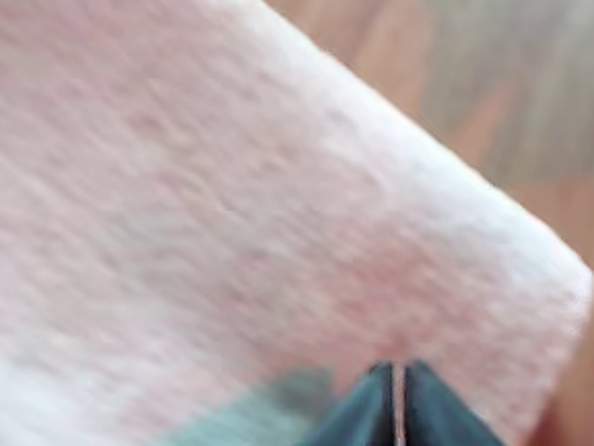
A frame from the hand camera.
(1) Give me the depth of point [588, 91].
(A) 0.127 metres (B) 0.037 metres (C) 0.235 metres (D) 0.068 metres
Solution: C
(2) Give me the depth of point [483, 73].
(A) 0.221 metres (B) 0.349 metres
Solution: A
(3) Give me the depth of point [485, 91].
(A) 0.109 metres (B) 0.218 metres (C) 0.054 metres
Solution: B
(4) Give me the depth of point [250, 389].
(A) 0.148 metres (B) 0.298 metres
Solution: A
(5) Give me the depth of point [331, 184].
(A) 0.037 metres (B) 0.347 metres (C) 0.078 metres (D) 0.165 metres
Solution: D
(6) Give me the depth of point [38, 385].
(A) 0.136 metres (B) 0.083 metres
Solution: A
